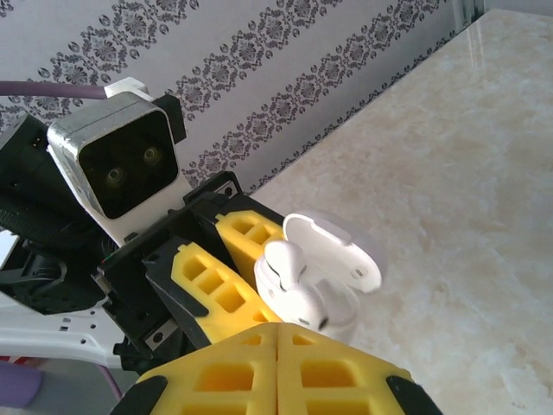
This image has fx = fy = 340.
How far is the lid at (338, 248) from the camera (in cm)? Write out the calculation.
Actual size ≈ 4.4 cm
Edges: (283, 222), (385, 270)
Size in the image = √((385 − 283)² + (270 − 222)²) = 113 px
Distance from the camera = focal length × actual size / size in the image = 340 × 4.4 / 113 = 13.2 cm
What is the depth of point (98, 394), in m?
0.580
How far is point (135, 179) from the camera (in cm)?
14.8
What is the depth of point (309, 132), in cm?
73.2
